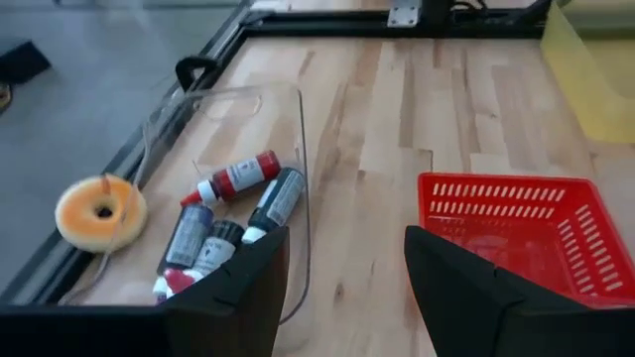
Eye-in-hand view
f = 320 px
What side-to-side motion aligns the claw with the white-capped black tube @ (272, 212), in cm? Reply in plain English.

To line the gripper up with the white-capped black tube @ (272, 212), it needs to move 5.9 centimetres left.

How much space is there between your fingertips and the red-capped tube @ (254, 172), in cm? Reply in plain English.

The red-capped tube @ (254, 172) is located 27.5 centimetres from the end effector's fingertips.

How far does the camera sit from the white-capped black tube @ (272, 212), in cm? Reply in plain English.

The white-capped black tube @ (272, 212) sits 32.2 centimetres from the camera.

